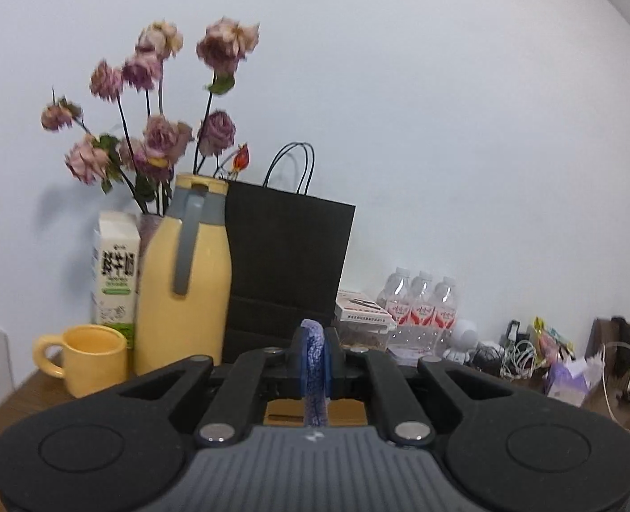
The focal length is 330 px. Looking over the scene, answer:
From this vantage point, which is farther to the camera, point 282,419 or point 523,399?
point 282,419

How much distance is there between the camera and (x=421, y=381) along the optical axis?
0.089 meters

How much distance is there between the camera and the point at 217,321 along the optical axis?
18.43 inches

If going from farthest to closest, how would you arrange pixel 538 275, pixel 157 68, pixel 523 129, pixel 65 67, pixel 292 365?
pixel 538 275 → pixel 523 129 → pixel 65 67 → pixel 157 68 → pixel 292 365

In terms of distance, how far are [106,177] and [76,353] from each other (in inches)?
11.11

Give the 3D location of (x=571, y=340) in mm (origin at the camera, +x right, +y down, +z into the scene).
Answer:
(916, 305, 906)

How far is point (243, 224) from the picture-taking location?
579mm

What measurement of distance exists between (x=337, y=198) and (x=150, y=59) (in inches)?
18.14

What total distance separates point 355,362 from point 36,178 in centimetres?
85.2

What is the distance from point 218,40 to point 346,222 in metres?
0.368

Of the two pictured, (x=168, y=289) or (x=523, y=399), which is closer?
(x=523, y=399)

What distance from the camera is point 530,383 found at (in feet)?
2.292

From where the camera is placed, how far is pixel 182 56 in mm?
598

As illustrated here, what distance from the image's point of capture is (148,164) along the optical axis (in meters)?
0.440

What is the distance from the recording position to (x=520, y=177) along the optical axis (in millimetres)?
773

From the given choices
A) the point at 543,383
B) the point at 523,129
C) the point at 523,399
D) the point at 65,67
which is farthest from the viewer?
the point at 523,129

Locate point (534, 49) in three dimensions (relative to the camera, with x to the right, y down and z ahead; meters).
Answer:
(0.689, -0.645, 0.729)

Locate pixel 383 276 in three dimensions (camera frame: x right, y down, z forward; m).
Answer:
(0.154, 0.047, 0.744)

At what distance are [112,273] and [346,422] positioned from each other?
0.434 metres

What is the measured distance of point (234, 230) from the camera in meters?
0.577

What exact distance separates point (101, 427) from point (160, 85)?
2.370ft

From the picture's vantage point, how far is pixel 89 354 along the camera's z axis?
330 mm

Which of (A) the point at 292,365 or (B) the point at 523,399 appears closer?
(B) the point at 523,399
